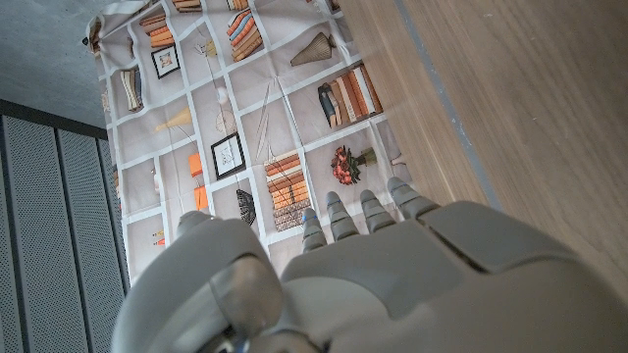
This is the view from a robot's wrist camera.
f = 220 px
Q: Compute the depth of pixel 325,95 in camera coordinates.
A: The depth is 60 centimeters.
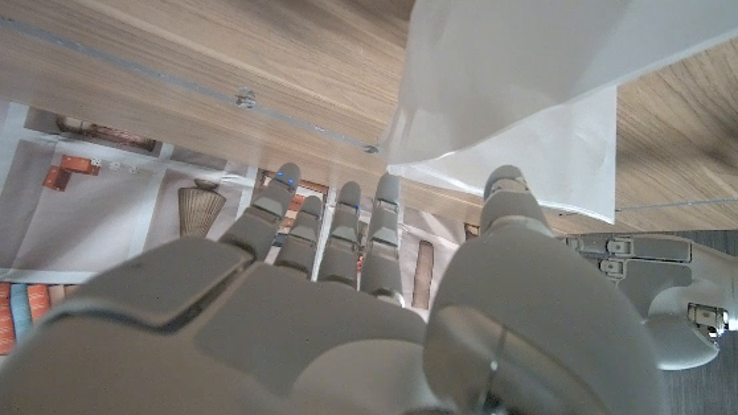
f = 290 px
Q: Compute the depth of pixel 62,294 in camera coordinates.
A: The depth is 48 centimeters.
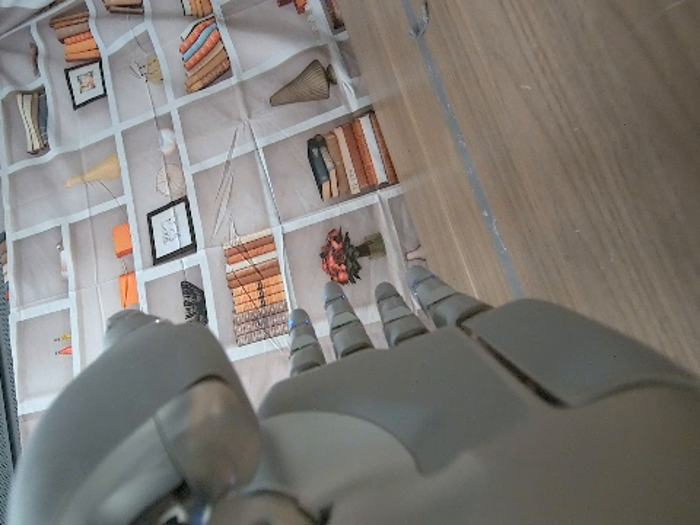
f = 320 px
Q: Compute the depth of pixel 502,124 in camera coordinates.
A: The depth is 25 centimeters.
